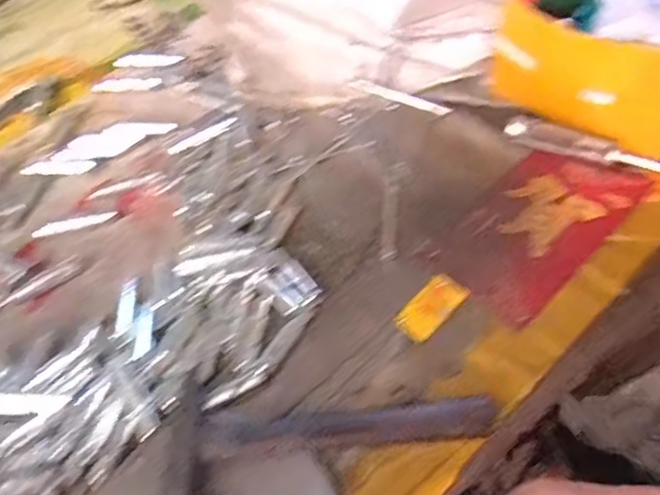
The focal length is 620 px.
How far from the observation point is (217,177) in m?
0.468

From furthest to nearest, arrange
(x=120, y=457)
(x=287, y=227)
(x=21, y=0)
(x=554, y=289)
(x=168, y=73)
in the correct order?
1. (x=21, y=0)
2. (x=168, y=73)
3. (x=287, y=227)
4. (x=554, y=289)
5. (x=120, y=457)

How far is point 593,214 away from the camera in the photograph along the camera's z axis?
42.2 centimetres

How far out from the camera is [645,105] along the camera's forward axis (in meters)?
0.409

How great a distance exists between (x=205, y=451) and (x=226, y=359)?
0.063 metres

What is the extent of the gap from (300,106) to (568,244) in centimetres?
24.0

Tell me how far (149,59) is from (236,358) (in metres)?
0.314

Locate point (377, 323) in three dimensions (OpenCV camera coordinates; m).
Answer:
(0.031, 0.048, 0.393)

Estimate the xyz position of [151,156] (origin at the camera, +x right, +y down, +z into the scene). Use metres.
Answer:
(-0.140, -0.072, 0.492)

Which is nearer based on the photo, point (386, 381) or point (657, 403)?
point (386, 381)

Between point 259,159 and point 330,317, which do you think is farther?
point 259,159

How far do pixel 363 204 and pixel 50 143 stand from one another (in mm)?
263

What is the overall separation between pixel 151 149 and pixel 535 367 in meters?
0.331

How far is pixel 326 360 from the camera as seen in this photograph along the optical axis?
37.8 cm

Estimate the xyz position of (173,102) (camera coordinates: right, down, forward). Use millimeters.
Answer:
(-132, -124, 529)

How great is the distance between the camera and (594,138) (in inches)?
17.40

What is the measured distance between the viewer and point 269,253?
16.63 inches

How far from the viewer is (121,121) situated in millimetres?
512

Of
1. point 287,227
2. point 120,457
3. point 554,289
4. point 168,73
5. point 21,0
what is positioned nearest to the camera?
point 120,457

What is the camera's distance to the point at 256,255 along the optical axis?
422mm

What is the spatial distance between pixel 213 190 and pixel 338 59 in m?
0.176

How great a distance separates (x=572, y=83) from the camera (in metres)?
0.433
